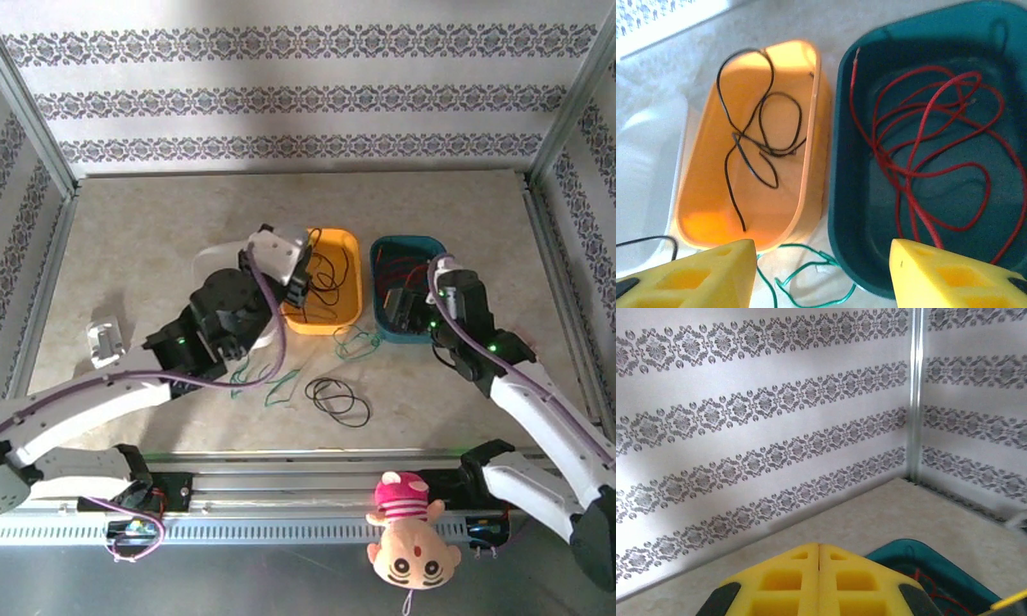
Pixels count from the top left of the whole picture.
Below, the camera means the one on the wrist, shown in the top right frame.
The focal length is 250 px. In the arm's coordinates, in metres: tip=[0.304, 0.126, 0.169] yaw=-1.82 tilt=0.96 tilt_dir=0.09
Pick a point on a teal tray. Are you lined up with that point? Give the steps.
Teal tray: pixel (841, 160)
Where the gripper would land, going straight down: (897, 263)
Gap right in the picture ≈ -0.028 m
Gap up in the picture ≈ 0.083 m
Picture right, in the arm's axes = (cos(yaw), sin(yaw)) = (cos(-1.82), sin(-1.82)) = (-0.247, -0.969)
Picture up, in the arm's axes = (-sin(yaw), cos(yaw)) = (0.969, -0.247)
Move = gap right × picture right + gap up × picture up = -0.028 × (-0.247, -0.969) + 0.083 × (0.969, -0.247) = (0.087, 0.007) m
New position = tip + move = (0.304, 0.126) + (0.087, 0.007) = (0.391, 0.133) m
Distance to move = √(0.087² + 0.007²) = 0.087 m
Lined up (within 0.02 m)? 0.087 ≥ 0.02, so no
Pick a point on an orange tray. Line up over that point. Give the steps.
Orange tray: pixel (809, 160)
Where the gripper would land, going straight down: (897, 263)
Gap right in the picture ≈ -0.057 m
Gap up in the picture ≈ 0.085 m
Picture right, in the arm's axes = (cos(yaw), sin(yaw)) = (cos(-1.82), sin(-1.82)) = (-0.247, -0.969)
Picture up, in the arm's axes = (-sin(yaw), cos(yaw)) = (0.969, -0.247)
Move = gap right × picture right + gap up × picture up = -0.057 × (-0.247, -0.969) + 0.085 × (0.969, -0.247) = (0.096, 0.034) m
New position = tip + move = (0.304, 0.126) + (0.096, 0.034) = (0.400, 0.160) m
Distance to move = √(0.096² + 0.034²) = 0.102 m
Lined up before the move (within 0.02 m)? 0.102 ≥ 0.02, so no
